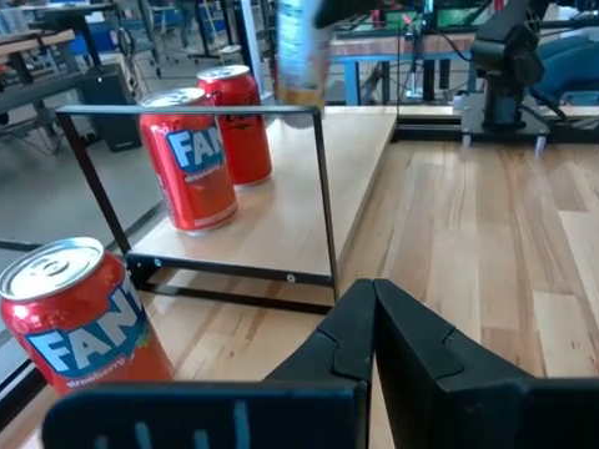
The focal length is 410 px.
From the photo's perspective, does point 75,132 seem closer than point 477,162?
Yes

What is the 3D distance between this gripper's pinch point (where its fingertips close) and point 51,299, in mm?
189

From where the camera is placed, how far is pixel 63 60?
11.937 ft

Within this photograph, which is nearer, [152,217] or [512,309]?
[512,309]

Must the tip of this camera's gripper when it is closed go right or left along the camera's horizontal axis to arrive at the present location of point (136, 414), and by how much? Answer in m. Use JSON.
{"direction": "left", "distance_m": 0.035}

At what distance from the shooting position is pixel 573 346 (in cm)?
28.0

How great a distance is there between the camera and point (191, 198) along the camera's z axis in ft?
1.231

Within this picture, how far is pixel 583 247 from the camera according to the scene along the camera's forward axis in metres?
0.372

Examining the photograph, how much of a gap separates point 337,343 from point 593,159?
0.613m

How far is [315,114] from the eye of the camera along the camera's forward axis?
24.6 cm

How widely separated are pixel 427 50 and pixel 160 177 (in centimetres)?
150.1

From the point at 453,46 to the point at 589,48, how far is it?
2.410ft

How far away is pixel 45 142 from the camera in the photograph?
384.6 cm

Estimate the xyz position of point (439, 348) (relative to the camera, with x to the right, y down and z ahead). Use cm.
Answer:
(2.3, 2.1, 6.5)

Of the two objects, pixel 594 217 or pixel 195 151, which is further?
pixel 594 217

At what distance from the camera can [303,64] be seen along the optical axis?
432 millimetres

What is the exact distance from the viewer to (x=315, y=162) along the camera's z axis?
1.673 ft

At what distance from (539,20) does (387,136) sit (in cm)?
26.4

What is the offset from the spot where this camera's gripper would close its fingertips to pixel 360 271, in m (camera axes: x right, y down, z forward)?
(0.039, 0.026, 0.281)

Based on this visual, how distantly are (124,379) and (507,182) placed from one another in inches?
18.52

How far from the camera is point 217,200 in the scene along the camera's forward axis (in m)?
0.388

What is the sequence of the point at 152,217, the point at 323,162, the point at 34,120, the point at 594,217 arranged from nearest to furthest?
1. the point at 323,162
2. the point at 594,217
3. the point at 152,217
4. the point at 34,120

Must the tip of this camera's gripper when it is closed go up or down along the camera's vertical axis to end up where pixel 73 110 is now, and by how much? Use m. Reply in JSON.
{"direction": "up", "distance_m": 0.103}

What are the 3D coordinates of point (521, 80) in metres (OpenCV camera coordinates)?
(0.317, -0.207, 0.550)

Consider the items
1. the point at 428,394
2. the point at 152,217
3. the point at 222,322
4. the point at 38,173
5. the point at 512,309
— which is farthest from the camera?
the point at 38,173

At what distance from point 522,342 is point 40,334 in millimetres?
314

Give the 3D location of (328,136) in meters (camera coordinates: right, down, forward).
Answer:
(0.043, -0.127, 0.583)
